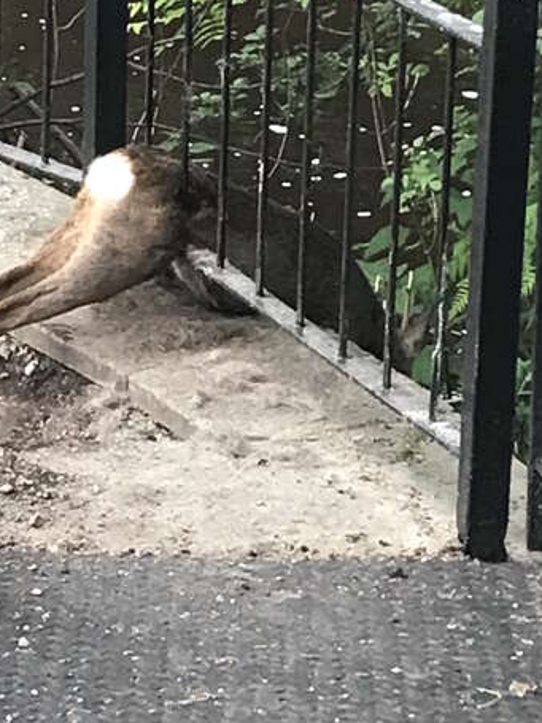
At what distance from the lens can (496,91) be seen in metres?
3.98

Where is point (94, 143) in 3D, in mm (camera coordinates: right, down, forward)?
(-397, -490, 5613)

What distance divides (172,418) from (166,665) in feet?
3.51

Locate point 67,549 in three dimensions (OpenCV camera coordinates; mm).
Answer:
(-357, 329, 4405)

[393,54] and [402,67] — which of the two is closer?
[402,67]

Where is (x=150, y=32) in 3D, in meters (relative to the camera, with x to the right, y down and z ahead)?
(-0.26, -0.71, 5.40)

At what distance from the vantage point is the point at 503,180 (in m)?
4.04

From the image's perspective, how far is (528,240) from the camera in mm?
7751

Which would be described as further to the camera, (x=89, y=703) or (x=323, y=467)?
(x=323, y=467)

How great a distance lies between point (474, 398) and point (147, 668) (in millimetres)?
714

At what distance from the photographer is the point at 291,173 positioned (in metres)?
12.4

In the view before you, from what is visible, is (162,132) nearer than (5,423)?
No

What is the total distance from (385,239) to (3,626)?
427 cm

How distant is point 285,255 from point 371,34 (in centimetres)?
400

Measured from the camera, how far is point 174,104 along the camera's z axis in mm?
13324

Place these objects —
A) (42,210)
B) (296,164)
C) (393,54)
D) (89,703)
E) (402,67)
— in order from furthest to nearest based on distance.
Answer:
(296,164), (393,54), (42,210), (402,67), (89,703)

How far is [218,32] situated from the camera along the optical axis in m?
11.1

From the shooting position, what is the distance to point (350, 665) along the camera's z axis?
389cm

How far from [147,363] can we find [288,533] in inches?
32.2

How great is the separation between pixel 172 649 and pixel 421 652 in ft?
1.27

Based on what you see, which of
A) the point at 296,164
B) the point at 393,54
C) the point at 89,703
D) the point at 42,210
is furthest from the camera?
the point at 296,164

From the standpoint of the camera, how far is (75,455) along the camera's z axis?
4.81 meters

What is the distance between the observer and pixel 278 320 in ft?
16.2
